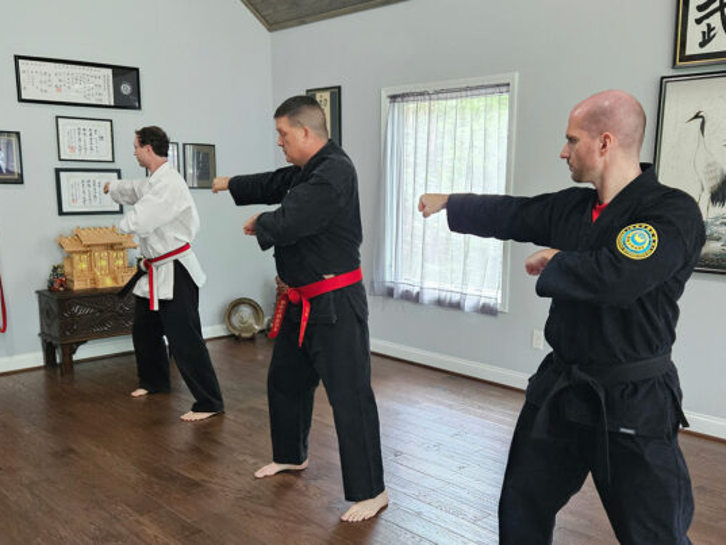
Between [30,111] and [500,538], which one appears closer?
[500,538]

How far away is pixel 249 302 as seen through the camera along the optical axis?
543 cm

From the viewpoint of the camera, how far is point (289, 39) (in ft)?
17.6

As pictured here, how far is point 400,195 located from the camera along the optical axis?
15.1ft

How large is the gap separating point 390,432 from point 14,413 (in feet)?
7.00

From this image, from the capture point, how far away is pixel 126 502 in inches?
103

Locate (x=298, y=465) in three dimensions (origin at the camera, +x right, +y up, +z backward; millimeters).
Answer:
(-292, -871, -2892)

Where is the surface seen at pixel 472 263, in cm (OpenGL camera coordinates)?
(73, 6, -422)

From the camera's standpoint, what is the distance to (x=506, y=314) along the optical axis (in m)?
4.10

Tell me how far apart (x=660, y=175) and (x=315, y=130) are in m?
1.94

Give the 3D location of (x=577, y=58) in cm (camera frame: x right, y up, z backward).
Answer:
(122, 122, -362)

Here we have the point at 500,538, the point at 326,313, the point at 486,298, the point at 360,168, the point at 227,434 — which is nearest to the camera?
the point at 500,538

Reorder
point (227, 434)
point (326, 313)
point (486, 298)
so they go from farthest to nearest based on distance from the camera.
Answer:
point (486, 298) → point (227, 434) → point (326, 313)

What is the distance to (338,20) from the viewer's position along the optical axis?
16.2 ft

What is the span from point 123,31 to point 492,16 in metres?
2.68

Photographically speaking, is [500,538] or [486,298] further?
[486,298]

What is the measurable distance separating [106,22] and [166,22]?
47 cm

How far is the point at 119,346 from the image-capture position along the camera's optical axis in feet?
16.2

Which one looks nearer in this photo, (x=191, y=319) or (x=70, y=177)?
(x=191, y=319)

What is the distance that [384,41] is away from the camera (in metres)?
4.64

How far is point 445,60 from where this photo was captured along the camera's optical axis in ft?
14.0

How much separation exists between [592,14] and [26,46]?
142 inches

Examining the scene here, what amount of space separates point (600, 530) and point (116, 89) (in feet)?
13.9
